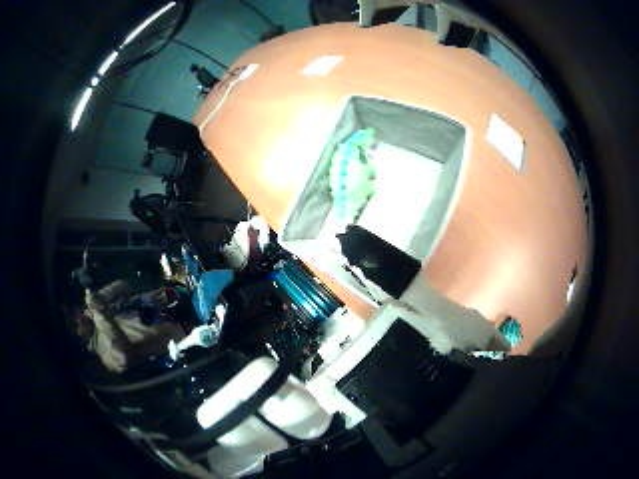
The camera sees pixel [306, 252] at a depth of 0.284 metres.
Between pixel [204, 188] and pixel [320, 100], the greater distance from the camera belongs to pixel [204, 188].
Pixel [330, 202] has a depth from the camera of 0.380 metres.
